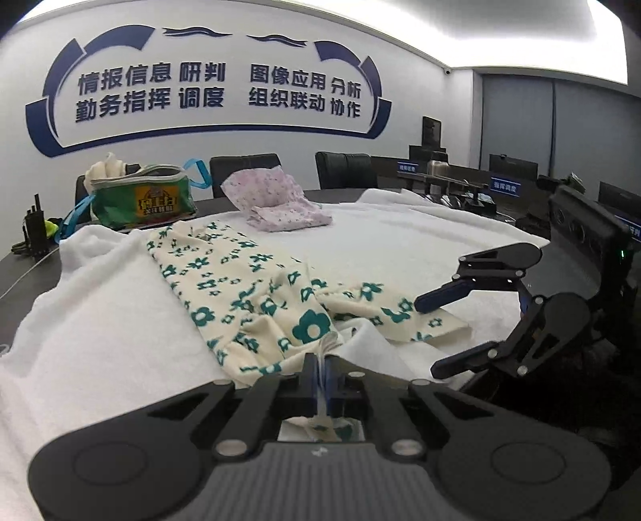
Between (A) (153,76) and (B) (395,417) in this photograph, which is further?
(A) (153,76)

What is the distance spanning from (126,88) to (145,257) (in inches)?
97.41

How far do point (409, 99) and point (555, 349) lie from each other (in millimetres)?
4321

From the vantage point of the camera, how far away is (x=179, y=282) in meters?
0.35

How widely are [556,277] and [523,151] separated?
15.083 ft

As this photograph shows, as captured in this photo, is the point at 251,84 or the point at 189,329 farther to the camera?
the point at 251,84

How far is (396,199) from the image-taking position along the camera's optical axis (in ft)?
3.00

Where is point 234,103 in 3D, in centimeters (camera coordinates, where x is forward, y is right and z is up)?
(231.1, -80.4, 174.7)

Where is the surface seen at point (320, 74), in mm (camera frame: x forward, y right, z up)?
(2620, 1, 2338)

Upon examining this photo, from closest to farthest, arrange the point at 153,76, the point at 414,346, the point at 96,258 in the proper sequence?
1. the point at 414,346
2. the point at 96,258
3. the point at 153,76

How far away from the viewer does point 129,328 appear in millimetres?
270

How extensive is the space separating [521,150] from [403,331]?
4678 mm

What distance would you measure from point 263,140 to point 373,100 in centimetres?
157.5

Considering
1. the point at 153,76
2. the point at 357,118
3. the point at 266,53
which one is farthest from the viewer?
the point at 357,118

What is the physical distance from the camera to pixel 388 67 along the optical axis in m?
3.00

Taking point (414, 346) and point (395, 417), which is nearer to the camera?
point (395, 417)

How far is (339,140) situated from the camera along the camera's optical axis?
3091 millimetres

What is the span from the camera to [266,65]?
2.28 meters

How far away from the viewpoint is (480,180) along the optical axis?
2.25m

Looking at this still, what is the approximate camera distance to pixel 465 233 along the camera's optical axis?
0.66 meters

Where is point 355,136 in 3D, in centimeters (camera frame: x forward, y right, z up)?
(318.3, 42.3, 182.1)

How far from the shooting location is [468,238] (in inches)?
24.22

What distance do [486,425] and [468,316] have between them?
0.29m
